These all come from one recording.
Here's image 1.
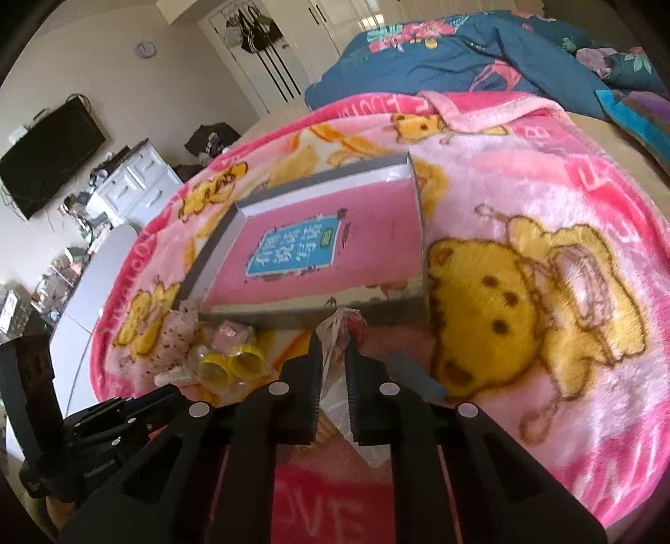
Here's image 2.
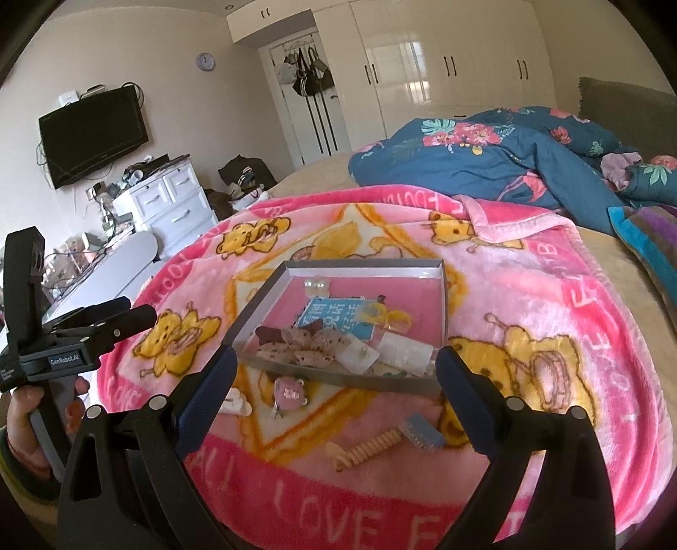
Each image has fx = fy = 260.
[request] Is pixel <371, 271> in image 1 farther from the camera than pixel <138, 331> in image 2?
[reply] Yes
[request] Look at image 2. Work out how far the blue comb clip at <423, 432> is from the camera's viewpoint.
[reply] 0.205 meters
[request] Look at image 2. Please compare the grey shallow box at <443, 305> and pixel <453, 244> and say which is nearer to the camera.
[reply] The grey shallow box at <443, 305>
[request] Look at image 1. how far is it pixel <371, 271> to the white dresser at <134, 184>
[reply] 1.599 meters
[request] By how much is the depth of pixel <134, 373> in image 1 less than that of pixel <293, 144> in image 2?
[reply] 2.939 meters
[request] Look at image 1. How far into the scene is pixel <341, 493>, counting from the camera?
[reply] 0.132 meters
